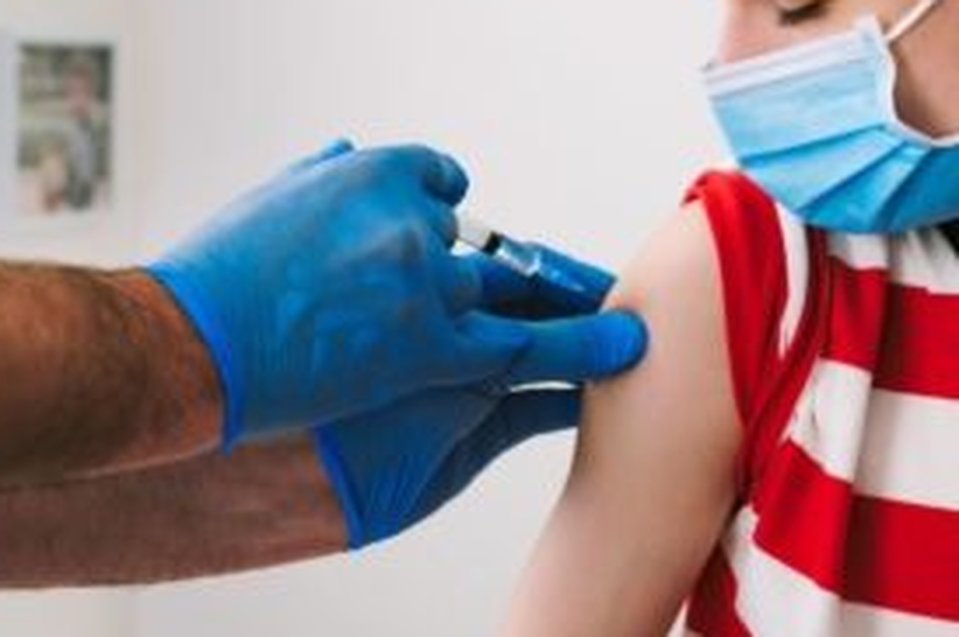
[INFO] the blue nitrile glove at pixel x=348, y=295 est. width: 9.9 centimeters
